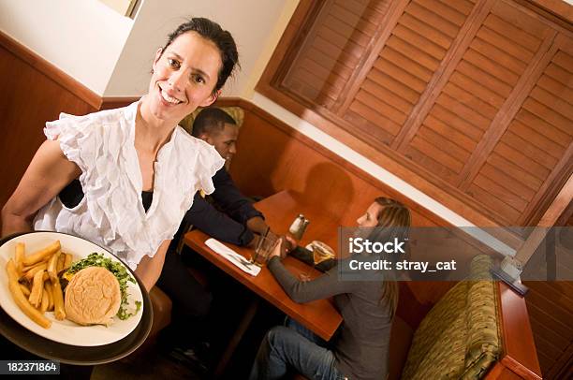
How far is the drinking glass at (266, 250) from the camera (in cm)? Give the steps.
Edges: (272, 231), (255, 264)
True size ≈ 16.9 cm
Size in pixels = sqrt((272 - 255)^2 + (264 - 231)^2) = 37 px
Focal length ≈ 520 px
Depth = focal length * true size / size in pixels = 520 * 16.9 / 37 = 237.5 cm
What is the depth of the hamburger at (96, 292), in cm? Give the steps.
Edges: (91, 266), (91, 325)
True size ≈ 12.8 cm
Size in pixels = 325 - 266 = 59 px
Depth = focal length * true size / size in pixels = 520 * 12.8 / 59 = 112.8 cm
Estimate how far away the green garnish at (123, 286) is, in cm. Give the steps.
Edges: (74, 263), (139, 310)
True size ≈ 19.0 cm
Size in pixels = sqrt((139 - 74)^2 + (310 - 263)^2) = 80 px
Depth = focal length * true size / size in pixels = 520 * 19.0 / 80 = 123.5 cm
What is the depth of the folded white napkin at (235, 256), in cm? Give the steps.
Edges: (205, 240), (259, 273)
True size ≈ 28.0 cm
Size in pixels = sqrt((259 - 205)^2 + (273 - 240)^2) = 63 px
Depth = focal length * true size / size in pixels = 520 * 28.0 / 63 = 231.1 cm
